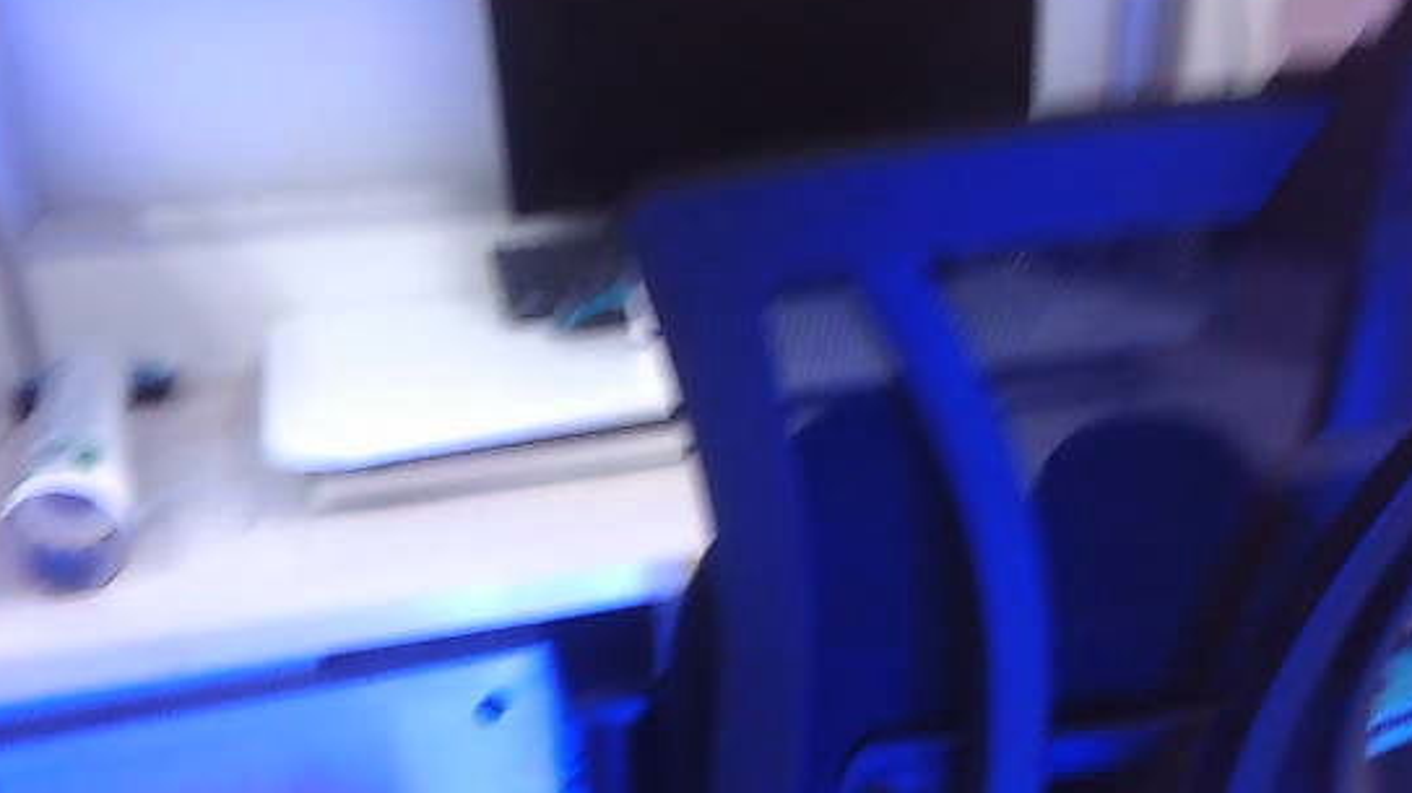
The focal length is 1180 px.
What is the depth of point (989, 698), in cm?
54.8
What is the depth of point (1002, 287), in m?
0.428
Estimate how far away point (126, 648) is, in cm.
66.2
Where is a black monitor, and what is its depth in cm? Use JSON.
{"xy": [669, 48], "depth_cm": 105.1}
